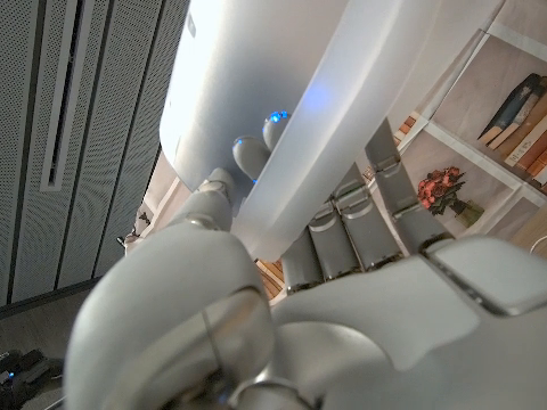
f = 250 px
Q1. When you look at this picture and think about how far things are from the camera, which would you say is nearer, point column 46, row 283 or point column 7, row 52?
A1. point column 7, row 52

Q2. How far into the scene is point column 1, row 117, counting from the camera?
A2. roughly 107.0 cm

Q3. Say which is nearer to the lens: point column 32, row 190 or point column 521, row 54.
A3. point column 521, row 54

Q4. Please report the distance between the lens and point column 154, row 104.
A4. roughly 143.9 cm

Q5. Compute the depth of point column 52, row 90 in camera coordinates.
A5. roughly 114.5 cm

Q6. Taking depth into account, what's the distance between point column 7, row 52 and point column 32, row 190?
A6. roughly 53.0 cm

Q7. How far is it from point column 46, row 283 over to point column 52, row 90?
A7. roughly 99.6 cm

